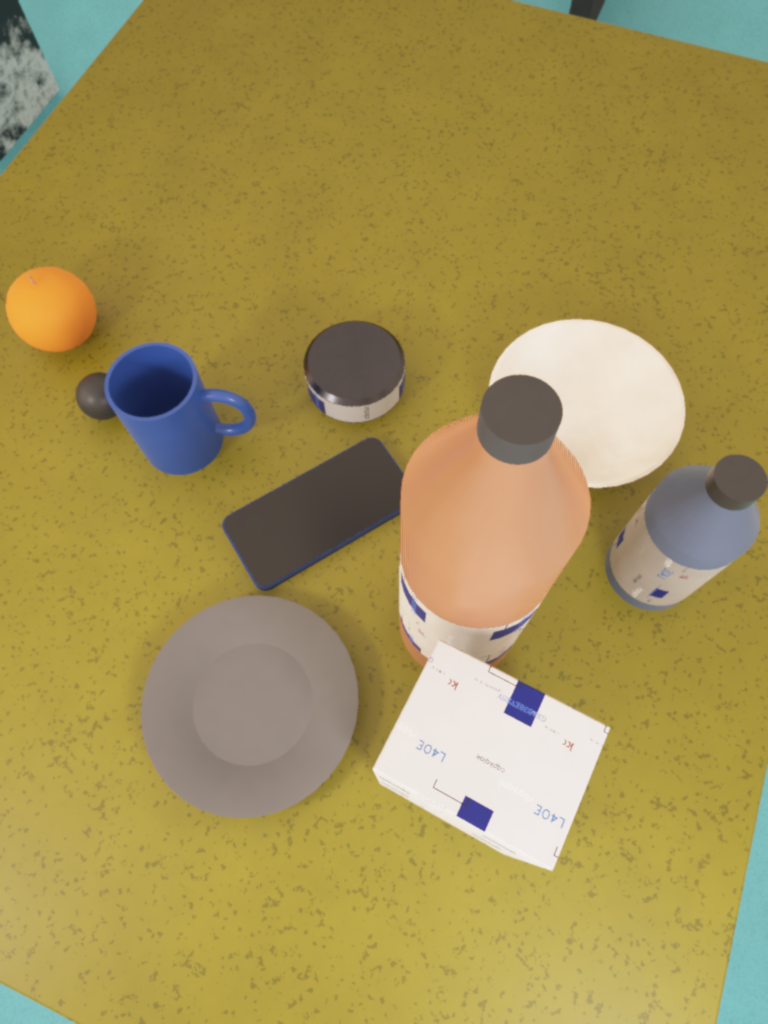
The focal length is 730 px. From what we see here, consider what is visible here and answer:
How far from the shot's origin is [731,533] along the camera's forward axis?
0.436 m

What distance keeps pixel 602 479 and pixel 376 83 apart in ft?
1.690

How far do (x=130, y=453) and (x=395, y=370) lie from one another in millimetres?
233

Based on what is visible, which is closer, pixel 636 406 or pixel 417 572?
pixel 417 572

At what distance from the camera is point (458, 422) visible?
32.9 centimetres

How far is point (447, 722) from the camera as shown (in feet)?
1.186

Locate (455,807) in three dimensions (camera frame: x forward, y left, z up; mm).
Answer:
(346, -34, -141)

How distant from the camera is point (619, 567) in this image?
0.535 meters

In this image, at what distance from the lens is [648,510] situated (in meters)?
0.471

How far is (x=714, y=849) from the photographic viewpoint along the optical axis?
490mm

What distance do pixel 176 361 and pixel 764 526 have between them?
481mm

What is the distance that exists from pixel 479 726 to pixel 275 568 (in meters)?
0.250

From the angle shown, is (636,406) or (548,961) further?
(636,406)

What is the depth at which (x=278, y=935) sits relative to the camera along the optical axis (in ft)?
1.558

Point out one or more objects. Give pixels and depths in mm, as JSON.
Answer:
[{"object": "ball", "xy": [94, 397], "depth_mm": 593}, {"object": "bottle", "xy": [687, 532], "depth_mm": 444}]

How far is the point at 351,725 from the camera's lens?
511mm

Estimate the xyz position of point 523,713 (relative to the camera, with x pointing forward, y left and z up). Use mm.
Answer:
(363, -69, -100)

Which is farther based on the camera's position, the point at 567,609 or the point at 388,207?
the point at 388,207
